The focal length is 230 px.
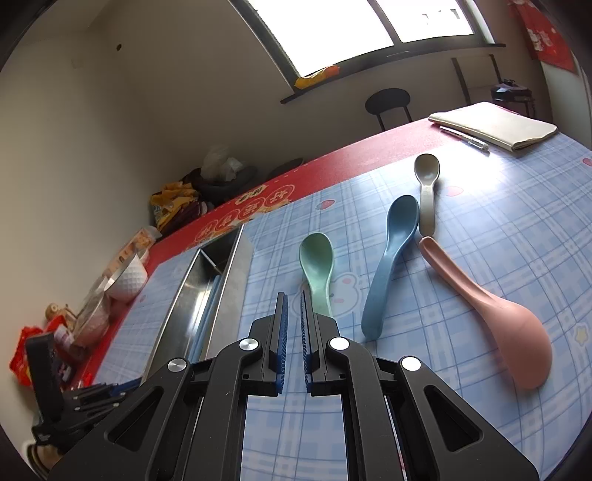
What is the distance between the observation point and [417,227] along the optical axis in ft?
0.605

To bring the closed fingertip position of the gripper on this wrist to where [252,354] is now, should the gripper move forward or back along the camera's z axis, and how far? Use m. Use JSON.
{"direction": "back", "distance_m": 0.055}

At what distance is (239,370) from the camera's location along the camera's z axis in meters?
0.065

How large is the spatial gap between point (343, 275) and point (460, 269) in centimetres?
10.7

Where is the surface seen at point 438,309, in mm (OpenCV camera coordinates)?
(103, 45, 133)

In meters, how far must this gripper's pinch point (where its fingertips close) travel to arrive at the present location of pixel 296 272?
0.120

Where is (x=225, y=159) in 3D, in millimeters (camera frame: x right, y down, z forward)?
(-350, -453, 1104)

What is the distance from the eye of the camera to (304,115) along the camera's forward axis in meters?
1.085

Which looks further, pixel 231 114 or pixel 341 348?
pixel 231 114

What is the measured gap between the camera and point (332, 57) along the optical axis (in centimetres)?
96.4

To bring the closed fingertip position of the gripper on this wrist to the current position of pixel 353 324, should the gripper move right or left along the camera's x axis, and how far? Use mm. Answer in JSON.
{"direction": "right", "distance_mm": 46}

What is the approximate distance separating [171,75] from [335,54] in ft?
3.277

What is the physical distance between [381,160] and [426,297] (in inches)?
11.35

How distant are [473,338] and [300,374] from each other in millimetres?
125

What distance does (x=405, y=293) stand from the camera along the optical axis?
159mm

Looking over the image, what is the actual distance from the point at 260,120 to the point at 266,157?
0.224m

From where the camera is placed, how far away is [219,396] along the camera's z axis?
0.171 ft

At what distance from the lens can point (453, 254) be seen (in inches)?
6.17

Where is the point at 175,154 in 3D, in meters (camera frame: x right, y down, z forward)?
(-0.772, -0.610, 1.294)

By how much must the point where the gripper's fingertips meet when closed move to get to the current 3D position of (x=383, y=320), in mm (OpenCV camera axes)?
(61, 14, 12)

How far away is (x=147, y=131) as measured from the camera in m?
1.102

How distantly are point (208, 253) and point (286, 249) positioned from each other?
0.139m

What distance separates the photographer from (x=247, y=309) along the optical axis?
242 mm

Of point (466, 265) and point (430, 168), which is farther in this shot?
point (430, 168)

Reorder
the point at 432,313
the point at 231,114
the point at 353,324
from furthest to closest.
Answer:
the point at 231,114
the point at 353,324
the point at 432,313

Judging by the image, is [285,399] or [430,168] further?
[430,168]

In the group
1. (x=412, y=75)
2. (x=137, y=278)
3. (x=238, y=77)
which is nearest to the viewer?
(x=137, y=278)
